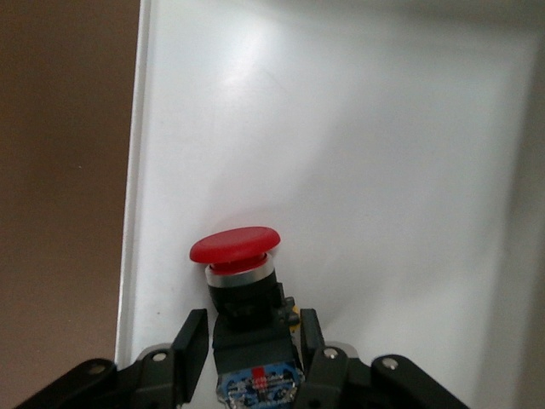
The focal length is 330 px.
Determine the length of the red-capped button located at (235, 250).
Roughly 3.9cm.
